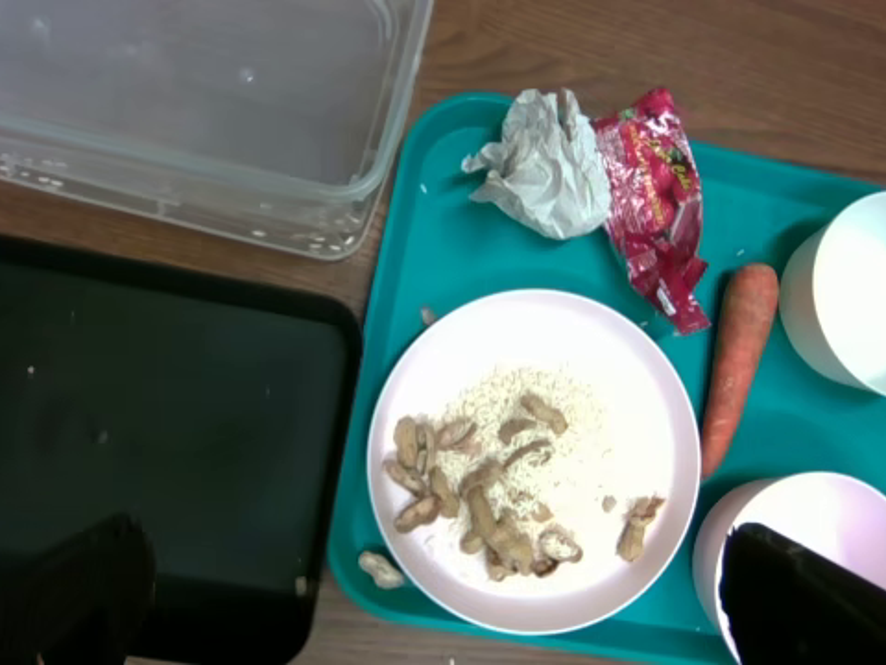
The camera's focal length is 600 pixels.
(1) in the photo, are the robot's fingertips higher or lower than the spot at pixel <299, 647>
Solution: higher
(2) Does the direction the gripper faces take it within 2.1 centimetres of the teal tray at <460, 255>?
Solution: nope
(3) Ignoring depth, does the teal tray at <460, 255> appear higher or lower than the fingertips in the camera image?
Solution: higher
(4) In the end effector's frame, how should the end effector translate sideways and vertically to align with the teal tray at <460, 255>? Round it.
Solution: right by 1 centimetre, then down by 4 centimetres
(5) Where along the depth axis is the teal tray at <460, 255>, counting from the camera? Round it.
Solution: about 36 centimetres
